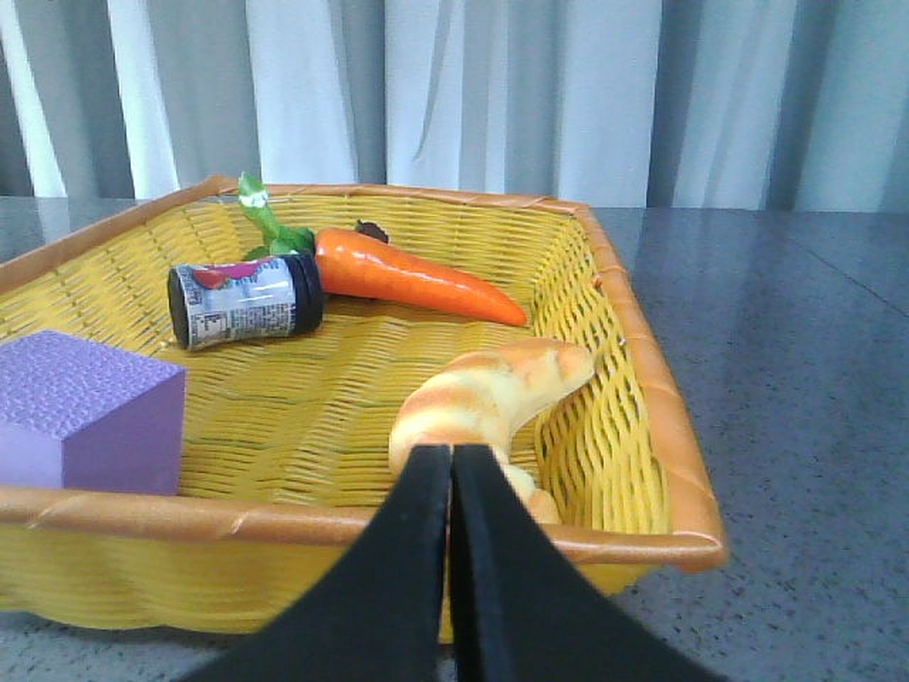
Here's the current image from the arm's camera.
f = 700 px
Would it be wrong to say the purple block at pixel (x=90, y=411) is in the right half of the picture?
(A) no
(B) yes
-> (B) yes
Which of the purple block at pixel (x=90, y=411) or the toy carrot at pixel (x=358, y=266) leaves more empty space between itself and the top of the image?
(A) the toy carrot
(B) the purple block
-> (B) the purple block
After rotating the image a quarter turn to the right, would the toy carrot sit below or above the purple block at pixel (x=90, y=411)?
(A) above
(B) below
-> (B) below
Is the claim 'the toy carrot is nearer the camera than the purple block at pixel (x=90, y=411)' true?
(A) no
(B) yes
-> (A) no
